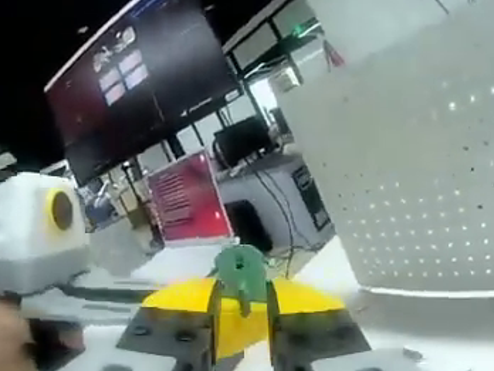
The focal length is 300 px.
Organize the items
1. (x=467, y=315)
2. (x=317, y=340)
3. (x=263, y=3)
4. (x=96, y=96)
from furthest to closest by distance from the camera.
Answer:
(x=263, y=3) → (x=96, y=96) → (x=467, y=315) → (x=317, y=340)

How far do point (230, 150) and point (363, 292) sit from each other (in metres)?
2.689

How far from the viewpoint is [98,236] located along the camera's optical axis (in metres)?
4.035

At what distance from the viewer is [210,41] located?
57.4 centimetres

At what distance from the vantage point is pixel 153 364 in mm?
56

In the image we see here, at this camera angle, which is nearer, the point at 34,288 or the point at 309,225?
the point at 34,288

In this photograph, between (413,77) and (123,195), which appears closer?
(413,77)

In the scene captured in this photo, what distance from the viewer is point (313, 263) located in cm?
68.9

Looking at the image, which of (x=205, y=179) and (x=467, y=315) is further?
(x=205, y=179)

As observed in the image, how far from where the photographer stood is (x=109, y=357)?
56 mm

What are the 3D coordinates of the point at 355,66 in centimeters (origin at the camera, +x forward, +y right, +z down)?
(31.8, 13.0, -13.6)

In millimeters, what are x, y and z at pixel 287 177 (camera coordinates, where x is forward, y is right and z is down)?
(2574, 348, -70)

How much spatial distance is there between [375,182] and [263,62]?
14.416 ft

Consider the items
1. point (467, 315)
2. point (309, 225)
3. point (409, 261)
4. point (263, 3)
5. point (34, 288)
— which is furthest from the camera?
point (263, 3)

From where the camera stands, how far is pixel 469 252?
12.14 inches

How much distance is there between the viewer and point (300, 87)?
395 millimetres

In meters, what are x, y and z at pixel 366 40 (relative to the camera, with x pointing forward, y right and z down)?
(2.399, 1.136, -1.305)

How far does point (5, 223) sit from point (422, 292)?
20.51 inches

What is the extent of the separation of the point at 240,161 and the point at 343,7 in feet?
6.187

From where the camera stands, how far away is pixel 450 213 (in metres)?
0.310

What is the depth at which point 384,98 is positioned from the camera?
0.311 m

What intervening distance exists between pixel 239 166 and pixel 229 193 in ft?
1.102

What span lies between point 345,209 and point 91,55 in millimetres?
730
